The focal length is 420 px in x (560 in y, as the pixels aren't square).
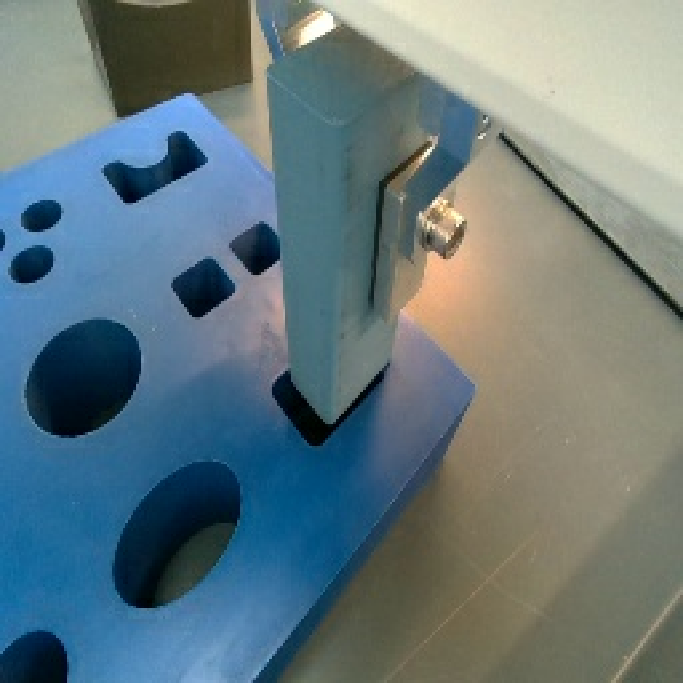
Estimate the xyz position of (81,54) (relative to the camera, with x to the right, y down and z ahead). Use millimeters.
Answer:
(-231, -199, 378)

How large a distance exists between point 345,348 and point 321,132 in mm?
62

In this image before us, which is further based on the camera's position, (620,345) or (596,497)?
(620,345)

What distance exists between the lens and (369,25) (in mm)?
78

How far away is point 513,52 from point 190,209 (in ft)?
0.60

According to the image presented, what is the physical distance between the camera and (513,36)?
0.07 m

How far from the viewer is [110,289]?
0.19 m

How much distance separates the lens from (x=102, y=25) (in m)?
0.30

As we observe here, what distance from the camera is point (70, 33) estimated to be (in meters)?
0.40

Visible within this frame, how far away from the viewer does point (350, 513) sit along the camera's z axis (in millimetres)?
151

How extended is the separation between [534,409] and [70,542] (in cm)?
22.8

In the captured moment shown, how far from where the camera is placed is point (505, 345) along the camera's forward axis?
259 mm

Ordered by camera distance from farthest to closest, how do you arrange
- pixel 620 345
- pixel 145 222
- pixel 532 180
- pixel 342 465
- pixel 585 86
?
1. pixel 532 180
2. pixel 620 345
3. pixel 145 222
4. pixel 342 465
5. pixel 585 86

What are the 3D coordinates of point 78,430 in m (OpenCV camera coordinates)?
(-0.123, 0.031, 0.200)

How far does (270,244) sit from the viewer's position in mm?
223

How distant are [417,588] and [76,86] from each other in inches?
15.54

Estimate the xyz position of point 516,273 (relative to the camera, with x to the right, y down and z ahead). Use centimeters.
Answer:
(12.8, -3.7, 29.1)

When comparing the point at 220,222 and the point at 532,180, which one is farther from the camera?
the point at 532,180

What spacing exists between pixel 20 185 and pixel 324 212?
0.19 metres

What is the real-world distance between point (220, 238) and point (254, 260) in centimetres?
2.3

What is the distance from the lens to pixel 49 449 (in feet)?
0.50

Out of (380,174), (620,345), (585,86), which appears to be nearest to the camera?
(585,86)

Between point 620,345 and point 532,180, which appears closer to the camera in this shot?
point 620,345
